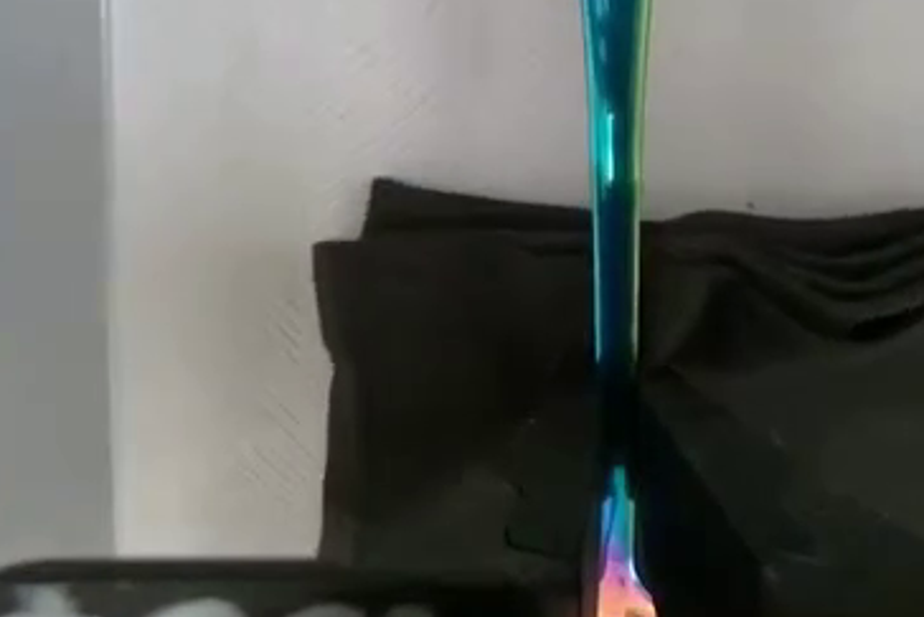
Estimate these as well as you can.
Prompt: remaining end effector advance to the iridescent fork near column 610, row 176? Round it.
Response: 0.02 metres.

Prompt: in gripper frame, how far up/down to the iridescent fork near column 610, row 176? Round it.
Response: Up: 0.03 metres.

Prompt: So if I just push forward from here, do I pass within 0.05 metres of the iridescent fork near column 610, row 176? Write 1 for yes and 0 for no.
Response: 1

